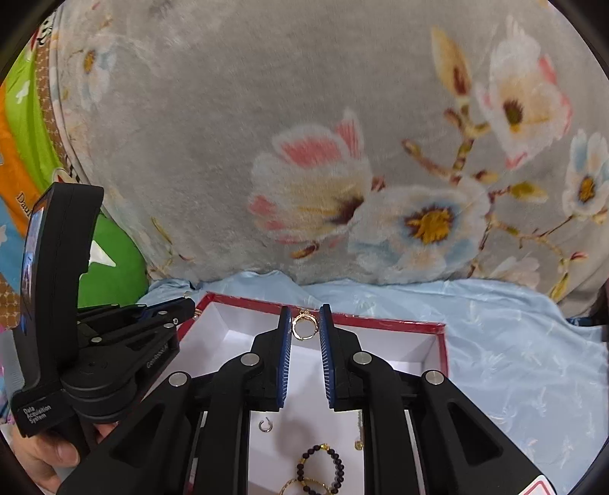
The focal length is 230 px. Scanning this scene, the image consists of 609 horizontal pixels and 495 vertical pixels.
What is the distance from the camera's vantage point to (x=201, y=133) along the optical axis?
25.5 cm

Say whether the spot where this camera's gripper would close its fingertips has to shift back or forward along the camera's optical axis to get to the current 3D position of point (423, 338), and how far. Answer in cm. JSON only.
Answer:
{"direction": "forward", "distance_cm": 11.3}

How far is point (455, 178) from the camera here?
0.232 metres

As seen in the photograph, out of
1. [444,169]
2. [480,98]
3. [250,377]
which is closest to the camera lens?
[250,377]

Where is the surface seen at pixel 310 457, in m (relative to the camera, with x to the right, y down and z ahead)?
(0.005, 0.232, 0.198)

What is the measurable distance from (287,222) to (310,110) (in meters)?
0.165

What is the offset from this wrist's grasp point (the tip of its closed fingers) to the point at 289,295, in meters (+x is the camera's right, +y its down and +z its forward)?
(-0.028, 0.025, 0.241)

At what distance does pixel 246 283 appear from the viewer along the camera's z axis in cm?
41.7

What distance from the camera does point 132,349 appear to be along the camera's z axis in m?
0.092

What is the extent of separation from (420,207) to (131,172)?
0.472m

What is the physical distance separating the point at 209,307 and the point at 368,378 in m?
0.315

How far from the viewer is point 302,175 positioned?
0.278 metres

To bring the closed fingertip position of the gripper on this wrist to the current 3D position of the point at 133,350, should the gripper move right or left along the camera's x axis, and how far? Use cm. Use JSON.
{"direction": "left", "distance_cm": 9.3}

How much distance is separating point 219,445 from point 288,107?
27.1 centimetres

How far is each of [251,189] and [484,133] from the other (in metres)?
0.306

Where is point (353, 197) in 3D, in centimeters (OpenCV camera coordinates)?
(6.0, -7.5, 29.1)

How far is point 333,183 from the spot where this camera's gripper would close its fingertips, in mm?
199

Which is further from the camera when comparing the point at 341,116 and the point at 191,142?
the point at 191,142

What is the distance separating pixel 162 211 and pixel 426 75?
449 millimetres

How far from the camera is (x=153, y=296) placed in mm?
479

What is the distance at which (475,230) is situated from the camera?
0.913 ft

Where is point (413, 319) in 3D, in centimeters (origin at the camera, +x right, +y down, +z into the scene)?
(15.4, 9.1, 30.6)

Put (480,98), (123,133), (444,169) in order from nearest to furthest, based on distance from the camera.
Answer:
(480,98) < (444,169) < (123,133)

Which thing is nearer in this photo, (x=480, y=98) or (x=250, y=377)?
(x=250, y=377)

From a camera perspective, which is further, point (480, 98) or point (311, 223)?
point (311, 223)

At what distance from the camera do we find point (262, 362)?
0.076 metres

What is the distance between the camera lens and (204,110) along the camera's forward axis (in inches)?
9.10
